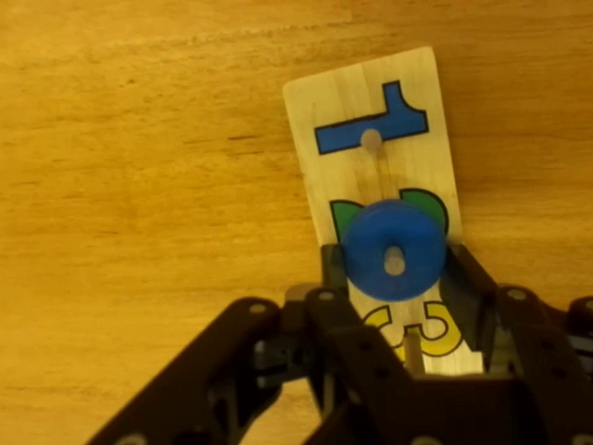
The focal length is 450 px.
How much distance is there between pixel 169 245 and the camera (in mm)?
196

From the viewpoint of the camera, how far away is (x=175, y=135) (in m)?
0.18

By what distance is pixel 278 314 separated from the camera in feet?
0.39

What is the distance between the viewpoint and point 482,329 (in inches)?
5.23

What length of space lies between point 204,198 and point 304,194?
0.04m

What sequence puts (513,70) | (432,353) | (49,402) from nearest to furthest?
(513,70)
(432,353)
(49,402)

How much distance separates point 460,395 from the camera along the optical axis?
0.292 feet

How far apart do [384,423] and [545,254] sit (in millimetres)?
131

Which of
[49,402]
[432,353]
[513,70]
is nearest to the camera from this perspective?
[513,70]

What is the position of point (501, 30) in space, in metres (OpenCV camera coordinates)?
(0.071, -0.066, 0.153)

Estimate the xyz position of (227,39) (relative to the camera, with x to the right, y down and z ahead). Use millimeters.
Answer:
(-26, -68, 170)

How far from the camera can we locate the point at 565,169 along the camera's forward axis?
0.16 meters

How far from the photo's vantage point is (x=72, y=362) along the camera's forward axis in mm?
222

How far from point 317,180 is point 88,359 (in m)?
0.14

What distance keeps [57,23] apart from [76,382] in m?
0.16

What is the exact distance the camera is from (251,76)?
0.17 m

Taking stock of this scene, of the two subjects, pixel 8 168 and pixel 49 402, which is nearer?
pixel 8 168

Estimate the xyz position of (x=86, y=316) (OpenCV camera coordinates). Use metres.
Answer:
(-0.096, 0.043, 0.214)

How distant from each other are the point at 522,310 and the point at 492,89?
0.08 metres

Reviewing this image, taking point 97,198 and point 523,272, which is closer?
point 523,272

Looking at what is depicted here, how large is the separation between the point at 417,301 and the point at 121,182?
0.426 ft

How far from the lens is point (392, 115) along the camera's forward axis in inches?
6.35

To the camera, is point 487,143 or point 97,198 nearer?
point 487,143
